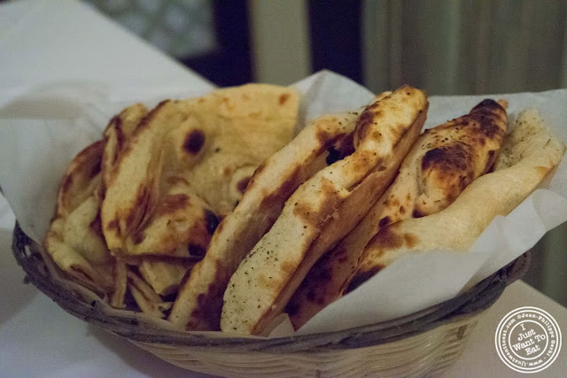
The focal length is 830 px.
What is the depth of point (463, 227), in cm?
39.6
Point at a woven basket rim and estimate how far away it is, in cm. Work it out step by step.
Location: (275, 345)
Endpoints: (27, 278), (523, 274)
Size in the image = √((523 − 27)² + (278 − 274)²) = 496 px
True size ≈ 23.3 cm
Distance from the camera = focal length × true size / size in the image = 830 × 23.3 / 496 = 39.0 cm
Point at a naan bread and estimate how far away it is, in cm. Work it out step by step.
Location: (323, 212)
Endpoints: (224, 330), (421, 91)
Size in the image = √((421 − 224)² + (330 − 91)²) = 310 px
True size ≈ 15.4 cm
Distance from the camera = focal length × true size / size in the image = 830 × 15.4 / 310 = 41.2 cm
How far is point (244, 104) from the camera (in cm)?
60.0
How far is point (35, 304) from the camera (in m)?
0.52
